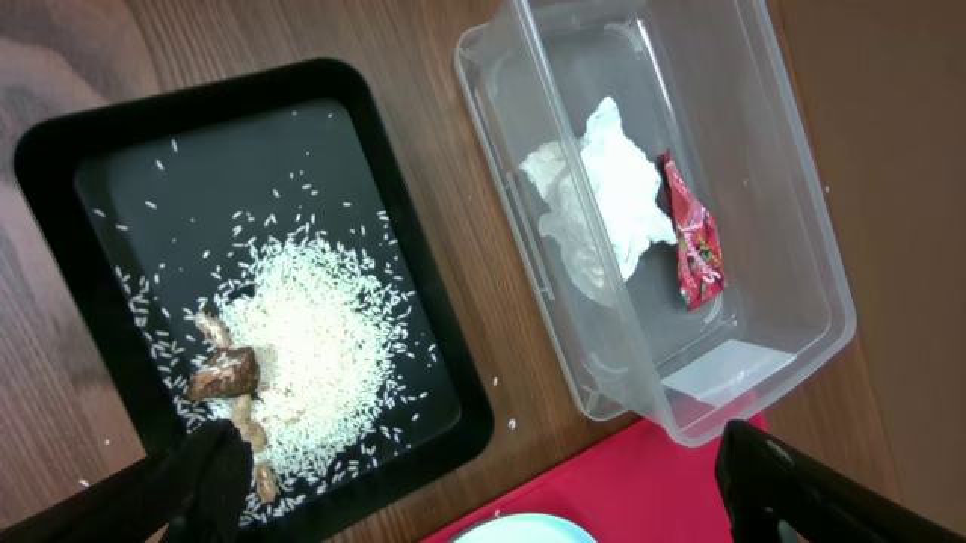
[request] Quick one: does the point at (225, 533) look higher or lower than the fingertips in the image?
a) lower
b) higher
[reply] a
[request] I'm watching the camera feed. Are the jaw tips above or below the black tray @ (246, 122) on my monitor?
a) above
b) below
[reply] b
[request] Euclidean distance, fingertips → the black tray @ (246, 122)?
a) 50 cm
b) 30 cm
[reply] b
